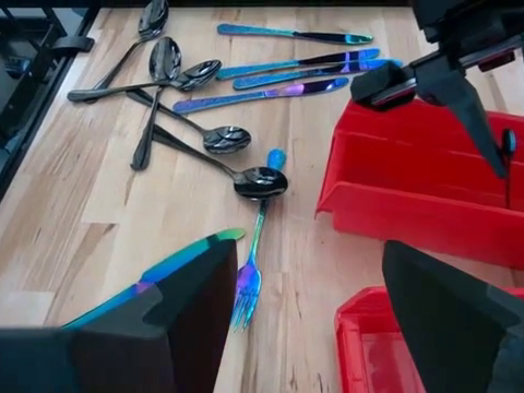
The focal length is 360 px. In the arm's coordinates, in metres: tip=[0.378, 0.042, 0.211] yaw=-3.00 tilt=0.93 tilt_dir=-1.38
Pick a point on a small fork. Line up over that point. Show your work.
Small fork: pixel (249, 283)
Spot straight below the gripper: (310, 360)
Gap right in the picture ≈ -0.052 m
Gap up in the picture ≈ 0.065 m
Picture right, in the arm's axes = (cos(yaw), sin(yaw)) = (cos(-3.00), sin(-3.00)) = (-0.990, -0.141)
Picture up, in the arm's axes = (-sin(yaw), cos(yaw)) = (0.141, -0.990)
Move = gap right * picture right + gap up * picture up = -0.052 * (-0.990, -0.141) + 0.065 * (0.141, -0.990) = (0.061, -0.057) m
Target = tip + move = (0.378, 0.042) + (0.061, -0.057) = (0.439, -0.015) m
Length of the move = sqrt(0.061^2 + (-0.057)^2) = 0.083 m
Lined up already (within 0.02 m)? 0.083 >= 0.02, so no
